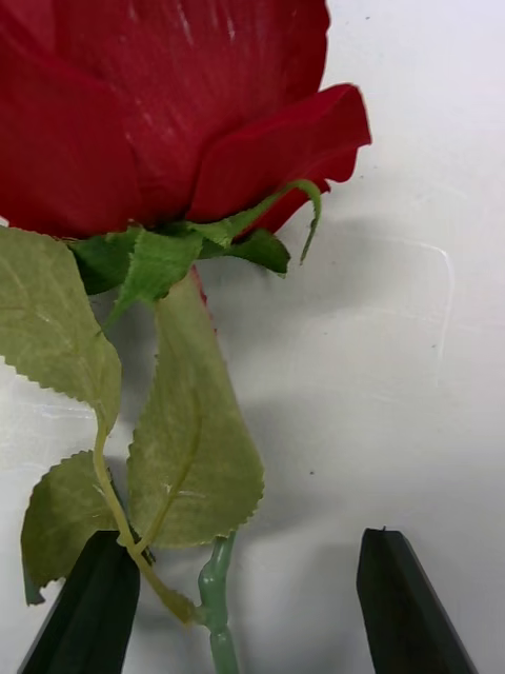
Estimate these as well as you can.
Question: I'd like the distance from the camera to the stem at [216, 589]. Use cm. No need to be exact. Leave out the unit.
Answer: 10

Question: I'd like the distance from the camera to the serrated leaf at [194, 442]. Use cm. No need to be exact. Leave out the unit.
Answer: 8

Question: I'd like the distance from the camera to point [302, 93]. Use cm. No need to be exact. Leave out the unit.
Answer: 9

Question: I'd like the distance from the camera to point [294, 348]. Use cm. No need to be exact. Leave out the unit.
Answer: 12

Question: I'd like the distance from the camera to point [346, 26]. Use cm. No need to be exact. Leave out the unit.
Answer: 13

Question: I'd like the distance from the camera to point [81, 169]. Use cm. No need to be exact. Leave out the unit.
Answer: 7

